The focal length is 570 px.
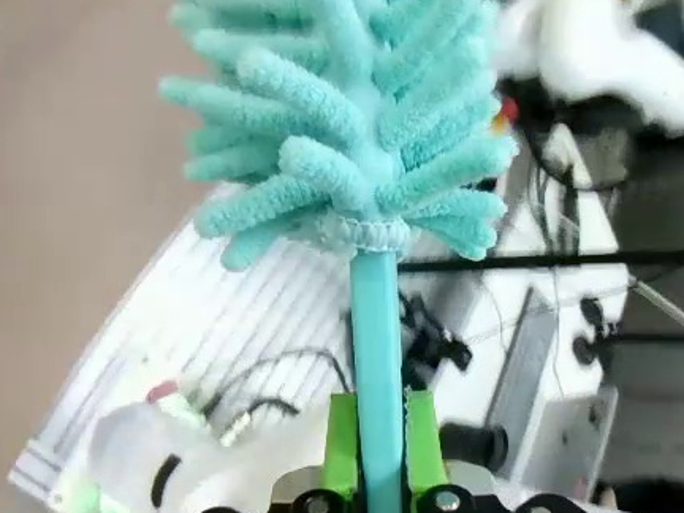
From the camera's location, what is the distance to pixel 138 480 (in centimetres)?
56.3

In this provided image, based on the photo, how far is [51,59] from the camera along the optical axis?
49.2 cm

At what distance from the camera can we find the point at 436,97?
0.106 metres

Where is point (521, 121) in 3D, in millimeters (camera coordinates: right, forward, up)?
(374, 1151, 289)

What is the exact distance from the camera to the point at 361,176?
4.16 inches

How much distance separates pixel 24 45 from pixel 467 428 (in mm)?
830

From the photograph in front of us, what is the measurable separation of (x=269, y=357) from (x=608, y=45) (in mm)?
697

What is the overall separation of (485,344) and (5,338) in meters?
0.809

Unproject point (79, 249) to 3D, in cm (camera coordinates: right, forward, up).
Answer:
(-25.1, 51.4, 0.9)

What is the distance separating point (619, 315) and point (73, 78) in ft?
4.773

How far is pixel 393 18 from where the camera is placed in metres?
0.105

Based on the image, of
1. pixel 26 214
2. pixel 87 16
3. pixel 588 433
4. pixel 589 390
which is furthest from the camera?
pixel 589 390

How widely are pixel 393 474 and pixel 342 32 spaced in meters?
0.093

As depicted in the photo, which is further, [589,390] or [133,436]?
[589,390]

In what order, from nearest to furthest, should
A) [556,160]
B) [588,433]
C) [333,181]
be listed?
1. [333,181]
2. [588,433]
3. [556,160]

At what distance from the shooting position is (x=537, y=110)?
1177 mm

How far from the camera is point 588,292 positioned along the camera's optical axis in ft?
4.332

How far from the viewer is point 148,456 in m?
0.563

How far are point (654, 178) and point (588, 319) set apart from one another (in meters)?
2.697

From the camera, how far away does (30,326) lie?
47.7 centimetres

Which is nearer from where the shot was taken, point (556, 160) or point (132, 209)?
point (132, 209)

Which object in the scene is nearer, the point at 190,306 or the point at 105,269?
the point at 105,269

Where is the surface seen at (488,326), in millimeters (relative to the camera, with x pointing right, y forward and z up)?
(270, 1033, -129)
